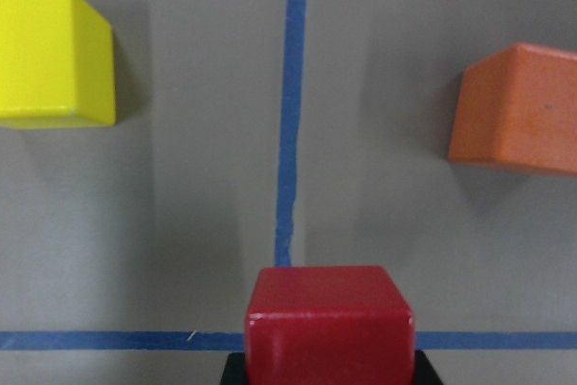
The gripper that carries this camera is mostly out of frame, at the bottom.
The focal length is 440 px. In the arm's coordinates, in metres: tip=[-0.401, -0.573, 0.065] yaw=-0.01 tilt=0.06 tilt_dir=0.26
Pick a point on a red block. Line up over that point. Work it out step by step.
Red block: at (330, 329)
Going straight down, the gripper lands at: (323, 375)
Error right in the image: about -0.001 m
Error up in the image: about 0.027 m
Image right, in the arm's axes = (cos(yaw), sin(yaw)) = (cos(-0.01), sin(-0.01)) = (1.000, -0.010)
Image up, in the arm's axes = (-sin(yaw), cos(yaw)) = (0.010, 1.000)
Move = error right * image right + error up * image up = -0.001 * (1.000, -0.010) + 0.027 * (0.010, 1.000) = (-0.001, 0.027) m
Target = tip + move = (-0.401, -0.573) + (-0.001, 0.027) = (-0.402, -0.546) m
Distance to move = sqrt((-0.001)^2 + 0.027^2) = 0.027 m
Lined up to begin with (within 0.02 m)? 0.027 >= 0.02, so no
